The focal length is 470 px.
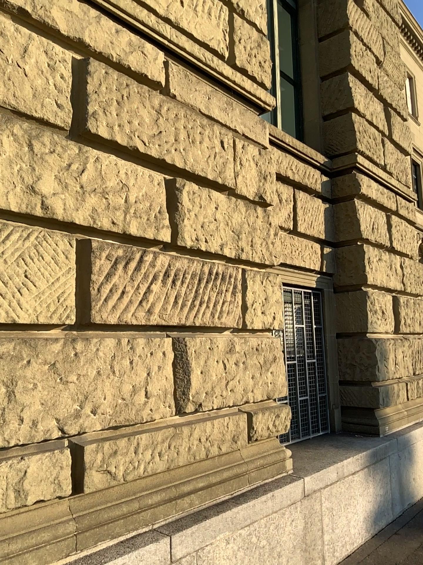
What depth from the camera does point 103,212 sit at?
8.15 feet

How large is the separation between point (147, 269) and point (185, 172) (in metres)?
0.79

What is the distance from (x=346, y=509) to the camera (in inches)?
148

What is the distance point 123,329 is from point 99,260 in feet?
1.29

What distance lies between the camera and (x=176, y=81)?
10.3ft

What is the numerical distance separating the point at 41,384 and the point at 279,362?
1.94 m

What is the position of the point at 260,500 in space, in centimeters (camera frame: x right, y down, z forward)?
(32, 145, 304)

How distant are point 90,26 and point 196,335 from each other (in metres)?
1.87

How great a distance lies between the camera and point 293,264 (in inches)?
182

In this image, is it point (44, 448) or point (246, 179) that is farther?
point (246, 179)

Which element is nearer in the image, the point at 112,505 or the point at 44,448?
the point at 44,448

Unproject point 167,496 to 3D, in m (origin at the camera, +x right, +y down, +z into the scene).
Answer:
(-0.24, 1.22, 2.60)

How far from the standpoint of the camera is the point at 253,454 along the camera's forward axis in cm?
319

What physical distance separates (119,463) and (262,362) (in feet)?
4.37

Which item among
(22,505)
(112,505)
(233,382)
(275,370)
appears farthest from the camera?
(275,370)

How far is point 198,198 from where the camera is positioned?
3.11m

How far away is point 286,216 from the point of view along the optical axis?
454cm

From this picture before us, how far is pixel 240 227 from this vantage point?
11.3 ft

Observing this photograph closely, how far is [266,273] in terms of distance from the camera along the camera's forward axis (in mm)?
3615

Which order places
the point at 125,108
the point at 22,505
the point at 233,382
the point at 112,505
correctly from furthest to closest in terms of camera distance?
the point at 233,382 → the point at 125,108 → the point at 112,505 → the point at 22,505

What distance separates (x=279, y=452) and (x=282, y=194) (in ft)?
7.67

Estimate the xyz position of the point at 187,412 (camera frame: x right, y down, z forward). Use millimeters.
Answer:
(-140, 819, 2814)

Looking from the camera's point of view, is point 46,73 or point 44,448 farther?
point 46,73
